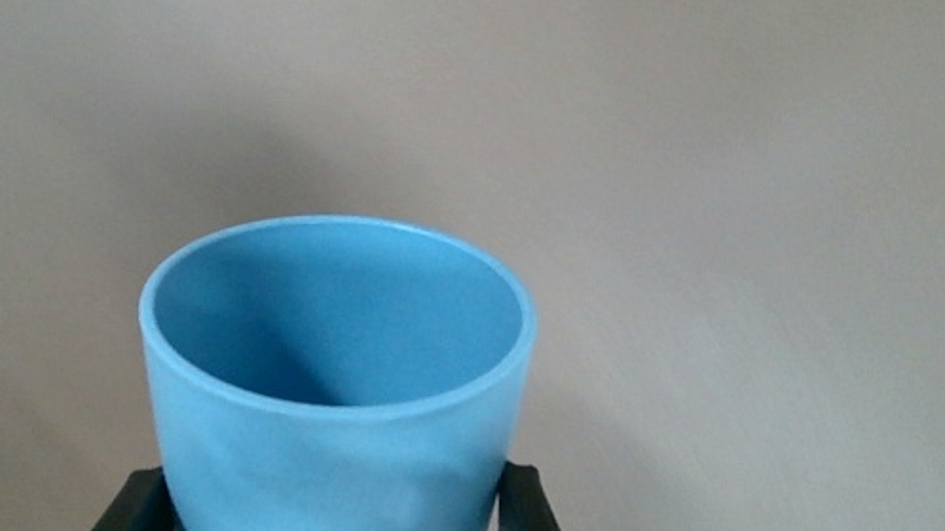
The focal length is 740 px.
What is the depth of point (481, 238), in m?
0.318
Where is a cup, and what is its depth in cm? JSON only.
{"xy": [338, 359], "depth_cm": 19.1}
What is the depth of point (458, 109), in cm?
32.1
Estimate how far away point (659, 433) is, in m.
0.307
